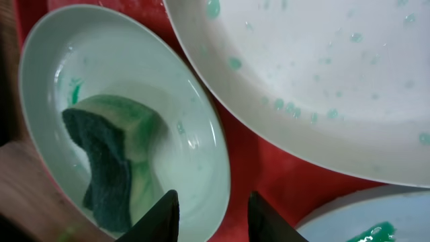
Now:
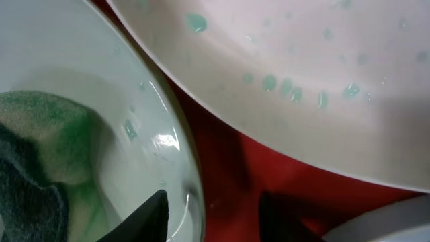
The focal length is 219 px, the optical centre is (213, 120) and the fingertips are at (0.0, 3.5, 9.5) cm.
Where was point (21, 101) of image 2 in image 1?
[111, 102]
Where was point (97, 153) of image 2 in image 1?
[154, 141]
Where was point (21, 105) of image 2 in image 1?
[112, 106]
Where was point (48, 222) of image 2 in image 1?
[119, 187]
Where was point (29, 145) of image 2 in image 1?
[120, 133]
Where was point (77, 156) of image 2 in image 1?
[142, 142]
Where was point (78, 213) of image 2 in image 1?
[136, 183]
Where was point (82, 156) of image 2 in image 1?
[145, 143]
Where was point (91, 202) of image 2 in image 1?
[145, 177]
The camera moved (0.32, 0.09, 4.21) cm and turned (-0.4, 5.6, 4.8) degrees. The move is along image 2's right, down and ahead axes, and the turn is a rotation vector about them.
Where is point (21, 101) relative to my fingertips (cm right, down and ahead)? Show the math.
Match in image 1: (111, 102)
Lens distortion: small
Without the rotation = (111, 102) rotated by (0.4, -5.6, -4.8) degrees = (82, 109)
Parallax in x = 82 − 21 = 61 px
Pixels from centre = 82 − 213 = -131 px
Depth = (focal length × move right − pixels from centre × move ahead) / parallax = (219 × 0.32 − (-131) × 4.21) / 61 = (70.08 − (-551.51)) / 61 = 621.59 / 61 = 10.2 cm
Right of the camera ≈ -9.1 cm
Down from the camera ≈ -0.9 cm
From the fingertips = (right, down, depth) − fingertips = (-9.1, -0.9, 10.2) − (0.0, 3.5, 9.5) = (-9.1, -4.4, 0.7) cm
Between the fingers? no
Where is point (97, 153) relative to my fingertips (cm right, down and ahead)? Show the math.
Match in image 1: (154, 141)
Lens distortion: small
Without the rotation = (154, 141) rotated by (0.4, -5.6, -4.8) degrees = (132, 146)
Parallax in x = 132 − 97 = 35 px
Pixels from centre = 132 − 213 = -81 px
Depth = (focal length × move right − pixels from centre × move ahead) / parallax = (219 × 0.32 − (-81) × 4.21) / 35 = (70.08 − (-341.01)) / 35 = 411.09 / 35 = 11.7 cm
Right of the camera = (x − centre x) × depth / focal length = (97 − 213) × 11.7 / 219 = -6.2 cm
Down from the camera = (y − centre y) × depth / focal length = (153 − 120) × 11.7 / 219 = 1.8 cm
From the fingertips = (right, down, depth) − fingertips = (-6.2, 1.8, 11.7) − (0.0, 3.5, 9.5) = (-6.2, -1.7, 2.2) cm
Between the fingers? no
